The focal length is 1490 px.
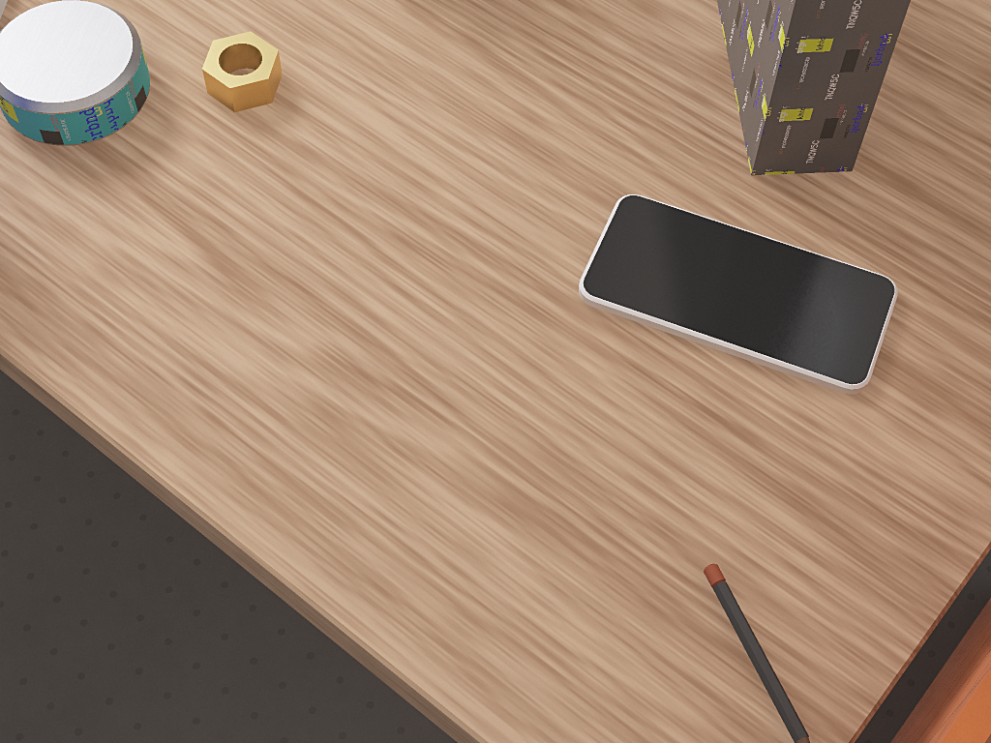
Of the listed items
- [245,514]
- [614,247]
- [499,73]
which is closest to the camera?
[245,514]

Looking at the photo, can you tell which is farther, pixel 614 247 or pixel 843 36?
pixel 614 247

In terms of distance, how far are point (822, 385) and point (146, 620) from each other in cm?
81.6

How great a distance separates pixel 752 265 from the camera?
30.98 inches

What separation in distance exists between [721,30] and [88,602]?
824mm

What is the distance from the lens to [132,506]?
143.2cm

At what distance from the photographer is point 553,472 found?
72.9cm

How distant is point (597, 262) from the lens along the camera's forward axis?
30.96 inches

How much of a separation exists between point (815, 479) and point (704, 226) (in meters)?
0.155

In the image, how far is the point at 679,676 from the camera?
67.5 cm

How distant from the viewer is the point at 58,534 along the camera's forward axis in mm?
1416

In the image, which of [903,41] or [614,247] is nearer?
[614,247]

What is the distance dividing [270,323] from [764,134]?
0.282 m

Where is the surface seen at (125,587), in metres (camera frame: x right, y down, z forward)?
(-0.345, 0.202, 1.388)

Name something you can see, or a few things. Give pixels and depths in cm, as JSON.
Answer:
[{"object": "phone", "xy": [740, 293], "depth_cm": 77.7}]

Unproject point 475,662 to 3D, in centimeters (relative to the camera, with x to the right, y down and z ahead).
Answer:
(-0.9, 13.2, 67.8)

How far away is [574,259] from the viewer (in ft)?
2.616

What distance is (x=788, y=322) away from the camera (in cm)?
76.8
